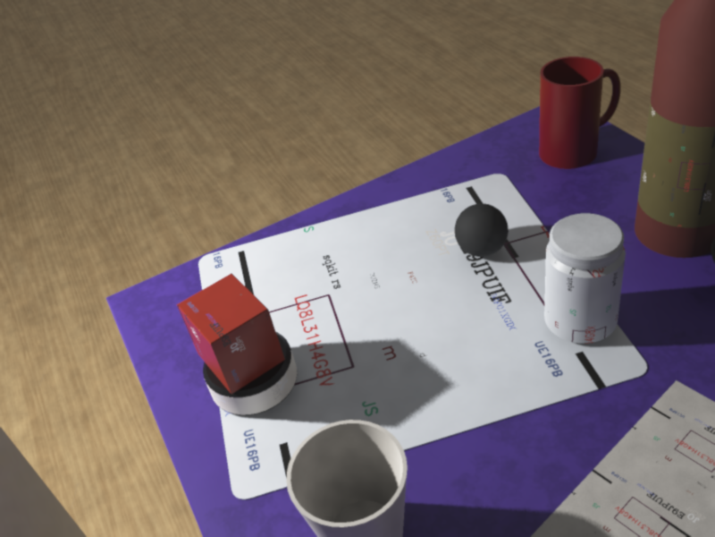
is the spot at (660, 511) closer than 34 cm to the camera
(A) No (B) Yes
Answer: A
Which is nearest the camera out of the ball @ (481, 230) and the cup @ (349, 481)?
(A) the ball (B) the cup
Answer: B
Check which of the spot at (602, 105) and the spot at (665, 411) is farther from the camera.
(A) the spot at (665, 411) (B) the spot at (602, 105)
Answer: B
How far does the box @ (231, 332) lie from the point of view of this shot?
(A) 136.2 cm (B) 43.1 cm (C) 92.8 cm (D) 63.2 cm
Answer: D
